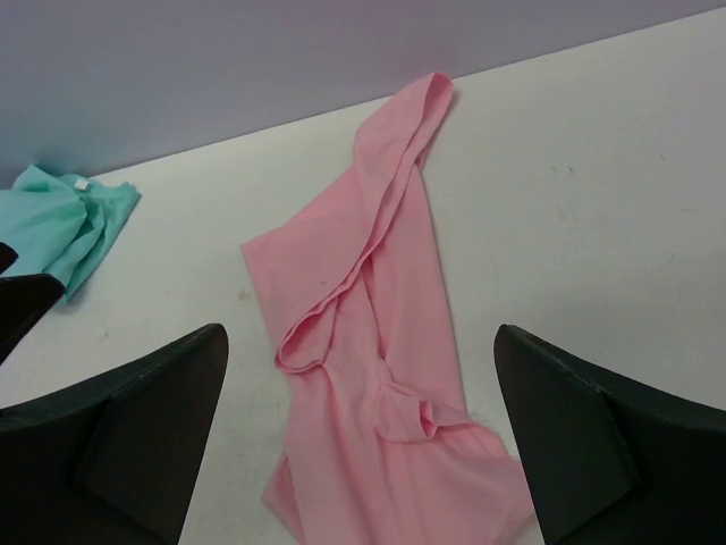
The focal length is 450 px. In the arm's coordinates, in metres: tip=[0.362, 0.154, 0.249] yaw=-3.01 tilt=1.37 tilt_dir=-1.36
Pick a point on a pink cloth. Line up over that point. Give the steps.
Pink cloth: pixel (387, 462)
Where the gripper would land: (464, 430)
Offset right in the image ≈ -0.064 m
Offset up in the image ≈ -0.022 m
Image right, in the arm's axes = (cos(yaw), sin(yaw)) = (cos(-3.01), sin(-3.01)) = (-0.991, -0.131)
Image up, in the arm's axes = (-sin(yaw), cos(yaw)) = (0.131, -0.991)
Move = offset right × image right + offset up × image up = -0.064 × (-0.991, -0.131) + (-0.022) × (0.131, -0.991) = (0.061, 0.030) m
New position = tip + move = (0.362, 0.154) + (0.061, 0.030) = (0.423, 0.184) m
Distance to move = √(0.061² + 0.030²) = 0.068 m
Already lined up (within 0.02 m)? 0.068 ≥ 0.02, so no
